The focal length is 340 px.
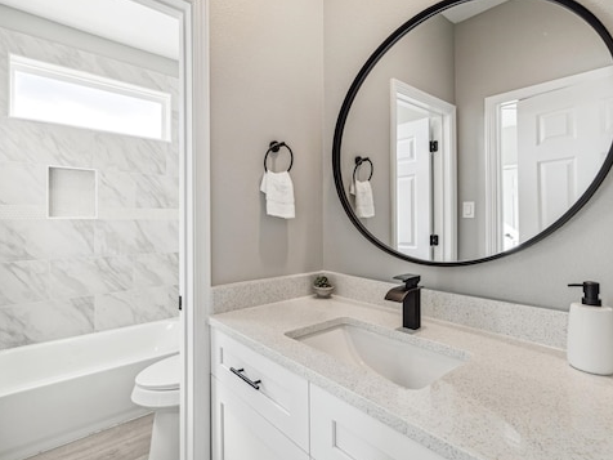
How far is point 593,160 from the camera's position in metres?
1.01

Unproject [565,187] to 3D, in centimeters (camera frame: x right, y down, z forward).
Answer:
(72, -12, 106)

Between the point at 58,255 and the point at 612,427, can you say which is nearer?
the point at 612,427

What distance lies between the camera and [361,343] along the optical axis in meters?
1.29

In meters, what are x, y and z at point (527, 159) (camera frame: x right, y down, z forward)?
(0.65, -0.22, 1.11)

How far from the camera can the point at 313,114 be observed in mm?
1657

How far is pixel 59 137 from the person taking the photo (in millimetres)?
2240

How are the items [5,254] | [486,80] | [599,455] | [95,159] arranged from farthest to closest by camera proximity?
[95,159]
[5,254]
[486,80]
[599,455]

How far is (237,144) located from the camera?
54.0 inches

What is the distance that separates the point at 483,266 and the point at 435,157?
0.41 meters

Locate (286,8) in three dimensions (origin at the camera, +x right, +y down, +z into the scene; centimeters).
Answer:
(-10, -102, 153)

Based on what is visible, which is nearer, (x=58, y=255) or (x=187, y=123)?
(x=187, y=123)

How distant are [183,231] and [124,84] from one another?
6.68 feet

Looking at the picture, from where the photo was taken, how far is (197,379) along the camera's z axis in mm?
1261

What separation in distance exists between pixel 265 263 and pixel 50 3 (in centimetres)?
228

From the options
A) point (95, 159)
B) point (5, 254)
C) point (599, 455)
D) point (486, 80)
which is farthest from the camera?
point (95, 159)

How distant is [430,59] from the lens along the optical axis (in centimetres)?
132

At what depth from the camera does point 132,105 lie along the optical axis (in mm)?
2681

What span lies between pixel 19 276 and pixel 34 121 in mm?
1072

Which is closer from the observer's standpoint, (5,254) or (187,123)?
(187,123)

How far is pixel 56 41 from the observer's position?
2.19 m

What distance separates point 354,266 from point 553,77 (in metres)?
0.94

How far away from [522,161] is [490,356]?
0.59 metres
